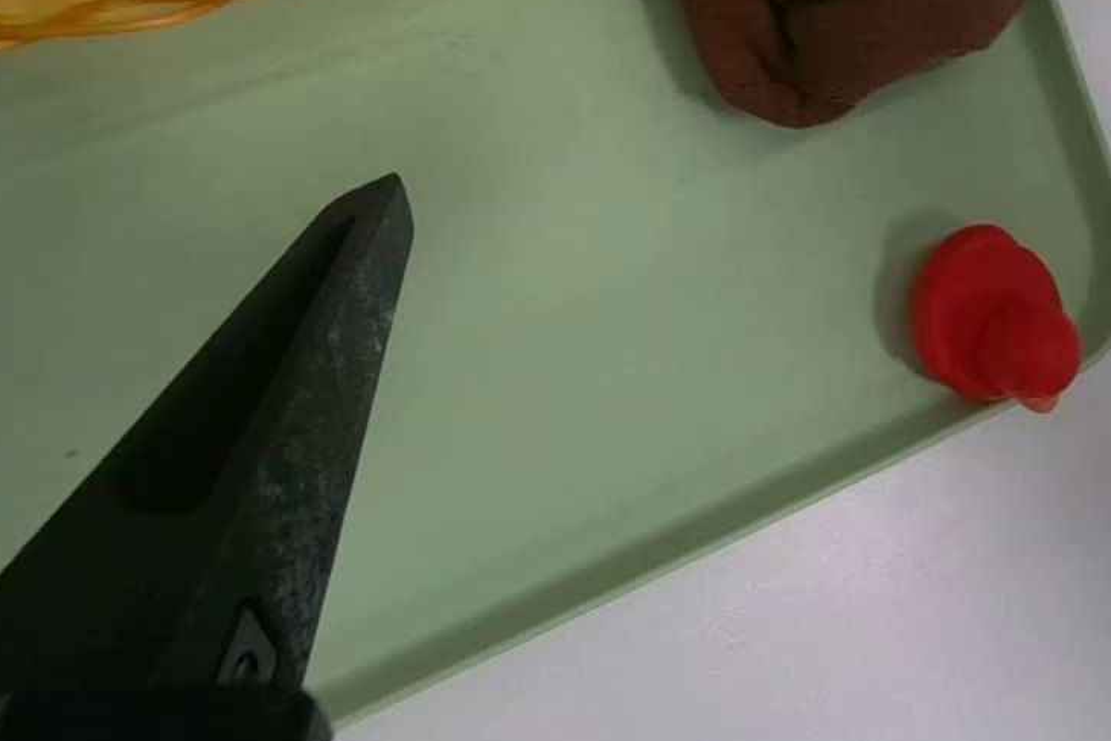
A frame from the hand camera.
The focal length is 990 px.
Q1. To reach the small red toy, which way would the tray at pixel (16, 214) need to slide across the image, right or left?
A1. right

Q2. is the small red toy more than 7cm across
(Y/N)
A2. N

Q3. To reach the tray at pixel (16, 214), which vertical direction in the picture must the small red toy travel?
A3. up

